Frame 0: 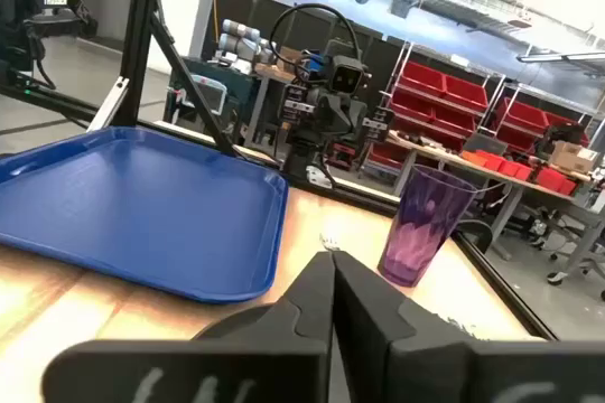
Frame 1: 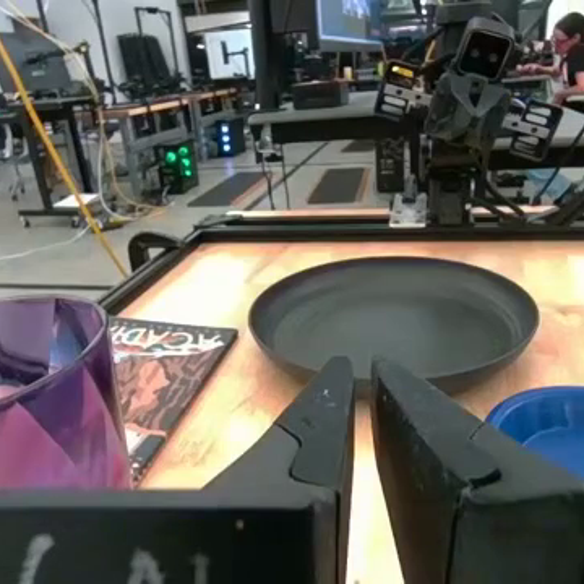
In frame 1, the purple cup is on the left.
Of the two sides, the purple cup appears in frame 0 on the right.
